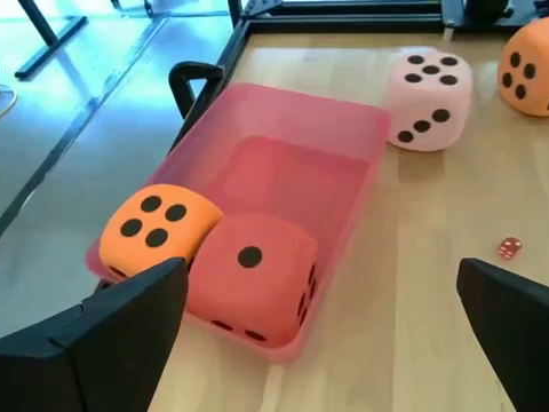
Can the hand, opened 20cm, get around the pale pink die at pixel (430, 81)? Write 1 for yes and 0 for no.
Answer: 1
I want to know how far the red die at pixel (252, 276) is from the camera. Use centimetres.
Answer: 24.3cm.
how far is it the pink tray at pixel (277, 153) to the pale pink die at pixel (430, 81)
Use centimetres.
Answer: 18.2cm.
Please report the distance between the lens and the pink tray at pixel (277, 153). Use centimetres.
Answer: 44.1cm.
what is distance of the pale pink die at pixel (430, 81) to the camera
Use centimetres.
Answer: 34.7cm.
